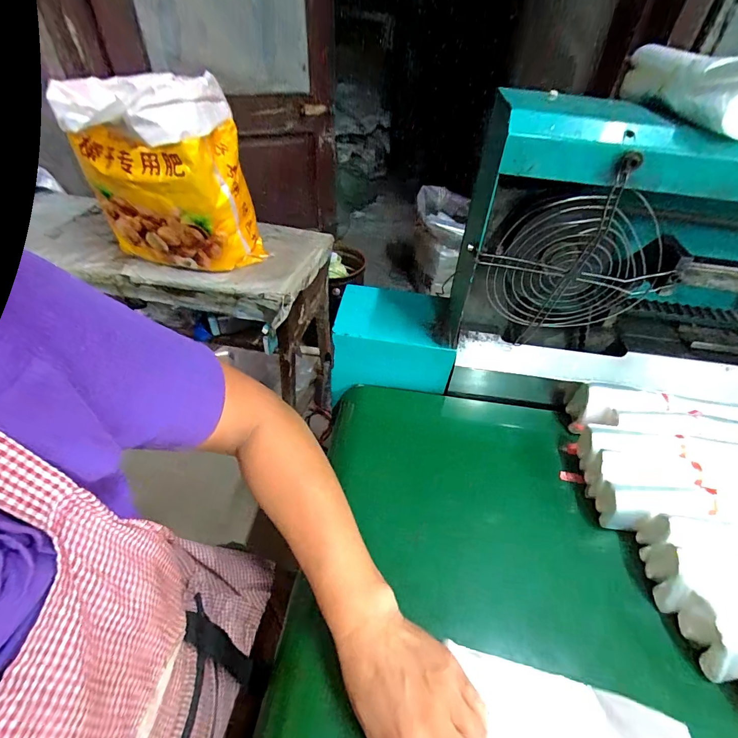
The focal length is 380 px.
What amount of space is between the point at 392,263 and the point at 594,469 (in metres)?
1.792

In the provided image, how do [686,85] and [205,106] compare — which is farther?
[205,106]

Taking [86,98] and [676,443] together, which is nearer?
[676,443]

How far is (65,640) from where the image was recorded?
0.178m

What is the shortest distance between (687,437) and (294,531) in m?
0.451

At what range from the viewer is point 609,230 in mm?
363

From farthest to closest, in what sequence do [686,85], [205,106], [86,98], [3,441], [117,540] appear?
1. [86,98]
2. [205,106]
3. [686,85]
4. [117,540]
5. [3,441]

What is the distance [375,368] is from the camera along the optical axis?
0.547 m

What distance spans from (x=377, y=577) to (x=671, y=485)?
1.104ft

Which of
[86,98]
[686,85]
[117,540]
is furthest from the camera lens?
[86,98]

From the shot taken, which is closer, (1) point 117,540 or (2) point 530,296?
(1) point 117,540

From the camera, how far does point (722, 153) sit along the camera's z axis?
0.313 m

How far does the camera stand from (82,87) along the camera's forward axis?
0.866m

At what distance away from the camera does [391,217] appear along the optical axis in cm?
236.6

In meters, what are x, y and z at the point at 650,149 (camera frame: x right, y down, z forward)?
(0.239, -0.184, 0.328)

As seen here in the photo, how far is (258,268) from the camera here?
104.4cm

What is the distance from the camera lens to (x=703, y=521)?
0.364m

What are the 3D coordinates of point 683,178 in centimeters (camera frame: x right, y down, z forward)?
(26.7, -16.0, 32.7)

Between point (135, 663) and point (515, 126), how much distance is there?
1.527ft

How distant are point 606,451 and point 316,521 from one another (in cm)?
33.4

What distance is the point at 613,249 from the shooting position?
385 mm

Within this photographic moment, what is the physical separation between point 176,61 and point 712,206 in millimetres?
1520

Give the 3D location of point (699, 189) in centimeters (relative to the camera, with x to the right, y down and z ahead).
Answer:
(28.8, -15.5, 33.3)
